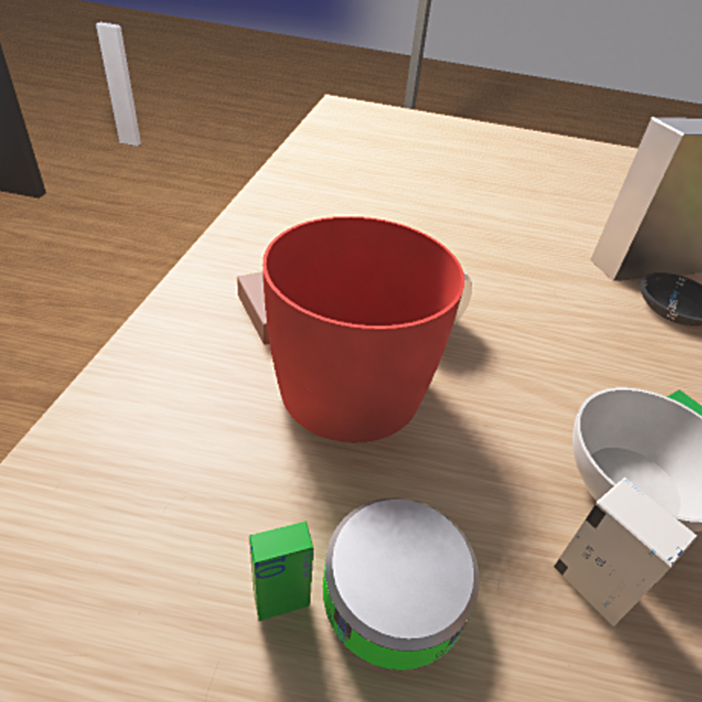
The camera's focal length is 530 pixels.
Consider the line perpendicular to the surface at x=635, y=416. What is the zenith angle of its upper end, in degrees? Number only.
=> 66
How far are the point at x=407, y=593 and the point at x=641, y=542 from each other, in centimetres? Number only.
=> 12.3
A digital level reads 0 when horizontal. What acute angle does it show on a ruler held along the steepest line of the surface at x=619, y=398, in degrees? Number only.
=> 80
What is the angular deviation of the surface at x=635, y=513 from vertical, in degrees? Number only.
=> 90
